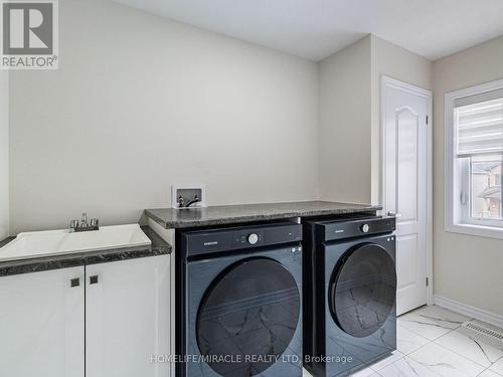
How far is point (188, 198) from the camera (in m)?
1.98
